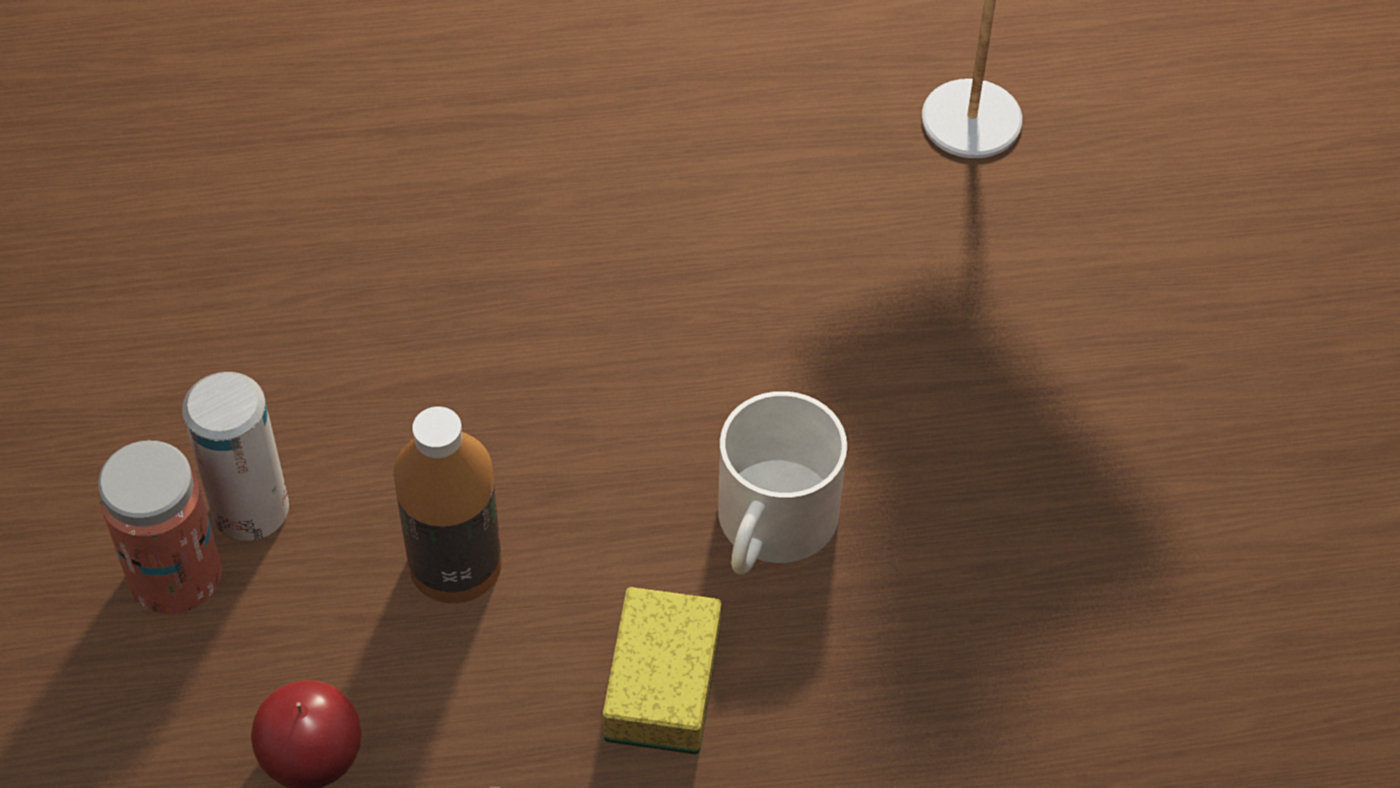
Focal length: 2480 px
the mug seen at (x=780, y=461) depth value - 6 ft
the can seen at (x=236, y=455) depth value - 5 ft
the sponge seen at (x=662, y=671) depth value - 5 ft
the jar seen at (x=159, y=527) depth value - 5 ft
